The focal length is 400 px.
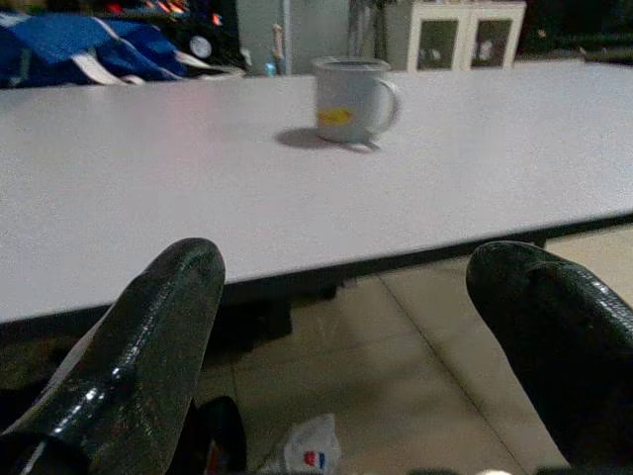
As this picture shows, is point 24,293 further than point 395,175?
No

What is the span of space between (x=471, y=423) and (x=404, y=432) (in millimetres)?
154

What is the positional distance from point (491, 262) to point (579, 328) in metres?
0.029

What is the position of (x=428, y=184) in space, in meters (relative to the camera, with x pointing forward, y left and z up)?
(0.331, -0.092, 0.040)

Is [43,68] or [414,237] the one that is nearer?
[414,237]

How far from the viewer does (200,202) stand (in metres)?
0.294

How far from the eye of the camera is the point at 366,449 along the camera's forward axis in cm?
82.5

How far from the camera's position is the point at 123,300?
0.222 feet

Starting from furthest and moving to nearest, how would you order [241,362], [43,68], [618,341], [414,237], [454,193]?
[241,362] → [43,68] → [454,193] → [414,237] → [618,341]

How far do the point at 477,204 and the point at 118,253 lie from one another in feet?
0.813

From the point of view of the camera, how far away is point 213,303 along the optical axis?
0.307 ft

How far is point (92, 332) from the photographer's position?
2.51 inches

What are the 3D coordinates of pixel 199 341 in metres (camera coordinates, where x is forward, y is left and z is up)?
(0.083, 0.025, -0.023)

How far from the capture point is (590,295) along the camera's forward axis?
0.226 feet

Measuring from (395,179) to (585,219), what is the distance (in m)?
0.140

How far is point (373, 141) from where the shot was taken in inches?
16.83

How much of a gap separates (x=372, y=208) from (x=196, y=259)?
8.63 inches

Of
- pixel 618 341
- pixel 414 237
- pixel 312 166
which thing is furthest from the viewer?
pixel 312 166

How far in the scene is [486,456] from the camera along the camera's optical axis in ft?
2.670

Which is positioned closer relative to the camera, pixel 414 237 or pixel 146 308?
pixel 146 308

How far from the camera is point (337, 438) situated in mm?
845

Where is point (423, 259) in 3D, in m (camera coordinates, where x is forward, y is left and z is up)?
(0.247, -0.066, -0.017)

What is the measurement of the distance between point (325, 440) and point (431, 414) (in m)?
0.251
